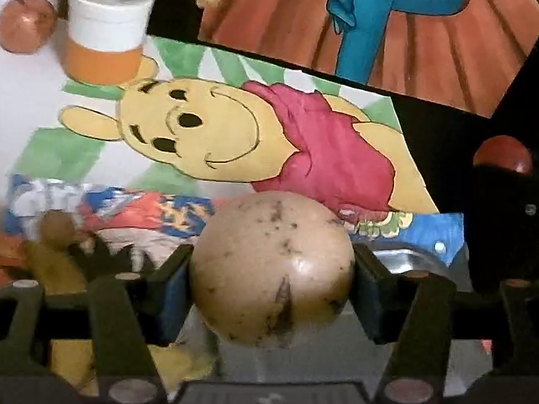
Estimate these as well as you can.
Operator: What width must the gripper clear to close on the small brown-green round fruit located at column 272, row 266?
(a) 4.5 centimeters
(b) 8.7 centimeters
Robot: (a)
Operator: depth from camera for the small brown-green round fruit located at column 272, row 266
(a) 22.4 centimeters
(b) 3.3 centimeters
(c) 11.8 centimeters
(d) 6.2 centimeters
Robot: (c)
